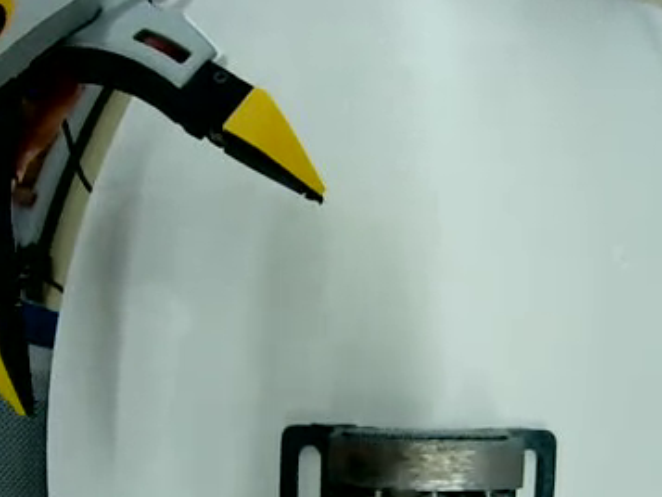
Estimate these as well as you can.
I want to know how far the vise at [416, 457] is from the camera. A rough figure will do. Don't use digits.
thirteen centimetres
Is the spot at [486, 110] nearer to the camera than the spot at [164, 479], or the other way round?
the spot at [164, 479]
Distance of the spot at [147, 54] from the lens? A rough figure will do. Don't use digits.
twelve centimetres
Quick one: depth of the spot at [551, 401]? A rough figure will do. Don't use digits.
sixteen centimetres
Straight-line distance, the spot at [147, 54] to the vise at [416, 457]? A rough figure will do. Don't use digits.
eighteen centimetres
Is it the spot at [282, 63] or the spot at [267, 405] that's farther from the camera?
the spot at [282, 63]
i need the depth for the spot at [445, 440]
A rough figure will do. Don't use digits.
thirteen centimetres
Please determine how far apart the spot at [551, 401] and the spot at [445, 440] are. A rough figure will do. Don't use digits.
eight centimetres
